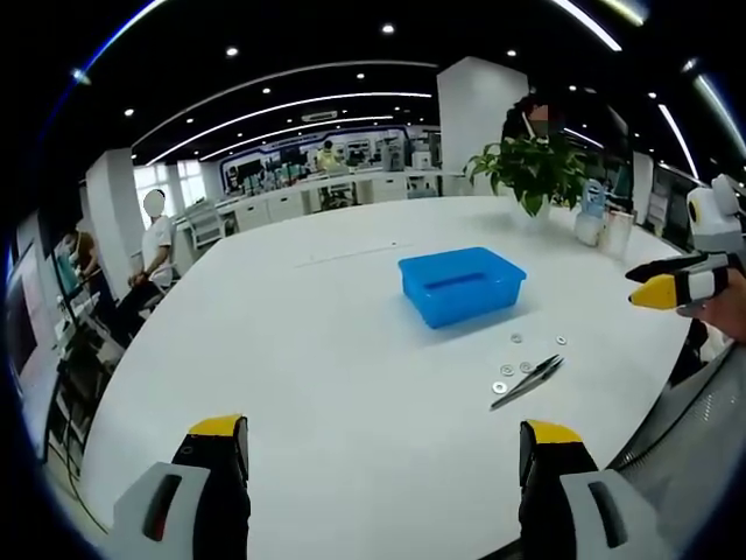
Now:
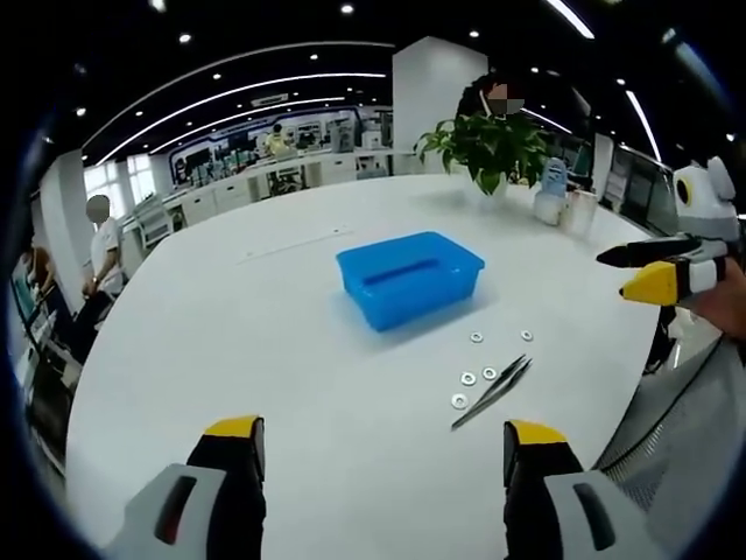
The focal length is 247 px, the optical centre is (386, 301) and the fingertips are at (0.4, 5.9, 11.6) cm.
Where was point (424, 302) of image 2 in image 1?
[473, 306]
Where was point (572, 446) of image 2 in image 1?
[587, 446]
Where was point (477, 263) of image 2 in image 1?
[520, 274]
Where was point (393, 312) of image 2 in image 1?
[446, 313]
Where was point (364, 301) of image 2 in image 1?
[420, 303]
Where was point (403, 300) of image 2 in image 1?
[456, 301]
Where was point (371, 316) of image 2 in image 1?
[426, 316]
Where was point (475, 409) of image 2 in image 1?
[512, 395]
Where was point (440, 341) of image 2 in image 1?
[485, 339]
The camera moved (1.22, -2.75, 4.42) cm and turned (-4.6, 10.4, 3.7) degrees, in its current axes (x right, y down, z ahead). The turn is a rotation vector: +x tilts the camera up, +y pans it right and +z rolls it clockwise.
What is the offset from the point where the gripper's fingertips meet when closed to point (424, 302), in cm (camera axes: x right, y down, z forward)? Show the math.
Match in image 1: (473, 306)
Lens distortion: small
Without the rotation = (473, 306) rotated by (4.6, -10.4, -3.7) degrees = (425, 282)
Shift in y = 282 - 302 = -20 px
Pixels from centre = 282 - 301 = -19 px
Depth = (focal length * move down - pixels from centre * move ahead) / shift = (247 * (-2.75) - (-19) * 4.42) / (-20) = (-679.25 - (-83.98)) / (-20) = -595.27 / (-20) = 29.8 cm
Right of the camera = (x - centre x) * depth / focal length = (424 - 386) * 29.8 / 247 = 4.6 cm
Down from the camera = (y - centre y) * depth / focal length = (302 - 301) * 29.8 / 247 = 0.1 cm
Offset = (right, down, depth) - fingertips = (4.6, 0.1, 29.8) - (0.4, 5.9, 11.6) = (4.2, -5.8, 18.2) cm
Between the fingers? no
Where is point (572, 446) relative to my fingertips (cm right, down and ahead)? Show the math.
Match in image 1: (587, 446)
Lens distortion: too large to triangulate
Estimated depth ~ 15.4 cm
Right of the camera ~ 17.7 cm
Down from the camera ~ 13.8 cm
Offset = (right, down, depth) - fingertips = (17.7, 13.8, 15.4) - (0.4, 5.9, 11.6) = (17.3, 7.9, 3.8) cm
Between the fingers? no
